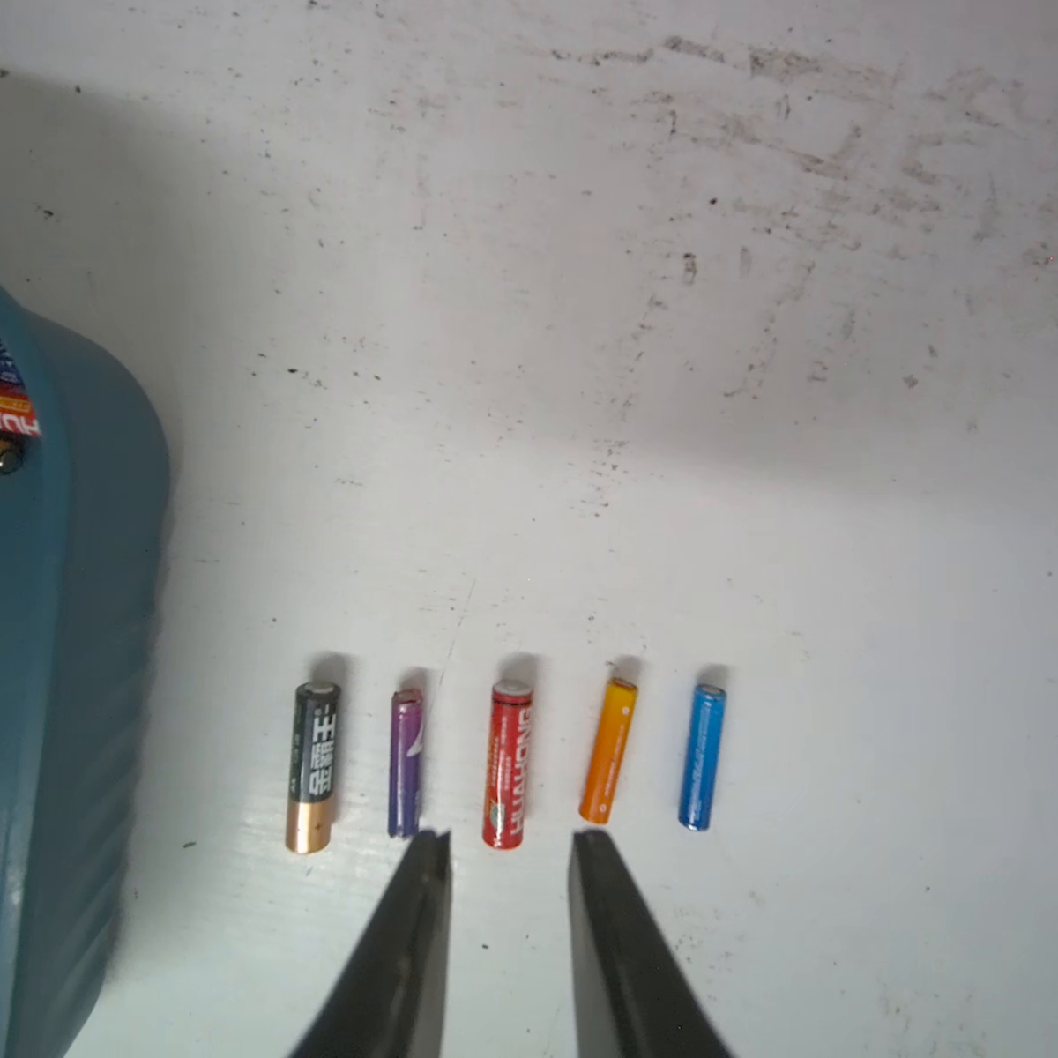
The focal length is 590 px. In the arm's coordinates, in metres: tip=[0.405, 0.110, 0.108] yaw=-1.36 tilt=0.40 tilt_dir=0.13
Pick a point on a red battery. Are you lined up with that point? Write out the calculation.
Red battery: at (509, 714)
Spot straight below the gripper: (488, 672)
Error right in the image ≈ 0.006 m
Error up in the image ≈ -0.009 m
Image right, in the arm's axes = (cos(yaw), sin(yaw)) = (cos(-1.36), sin(-1.36)) = (0.209, -0.978)
Image up, in the arm's axes = (-sin(yaw), cos(yaw)) = (0.978, 0.209)
Move = error right × image right + error up × image up = 0.006 × (0.209, -0.978) + (-0.009) × (0.978, 0.209) = (-0.008, -0.008) m
Goal = tip + move = (0.405, 0.110) + (-0.008, -0.008) = (0.397, 0.102) m
Distance to move = √((-0.008)² + (-0.008)²) = 0.011 m
Lined up (within 0.02 m)? 0.011 < 0.02, so yes
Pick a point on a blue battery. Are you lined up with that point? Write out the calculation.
Blue battery: at (709, 696)
Spot straight below the gripper: (488, 672)
Error right in the image ≈ 0.069 m
Error up in the image ≈ -0.006 m
Image right, in the arm's axes = (cos(yaw), sin(yaw)) = (cos(-1.36), sin(-1.36)) = (0.209, -0.978)
Image up, in the arm's axes = (-sin(yaw), cos(yaw)) = (0.978, 0.209)
Move = error right × image right + error up × image up = 0.069 × (0.209, -0.978) + (-0.006) × (0.978, 0.209) = (0.009, -0.069) m
Goal = tip + move = (0.405, 0.110) + (0.009, -0.069) = (0.414, 0.041) m
Distance to move = √(0.009² + (-0.069)²) = 0.070 m
Lined up (within 0.02 m)? 0.070 ≥ 0.02, so no
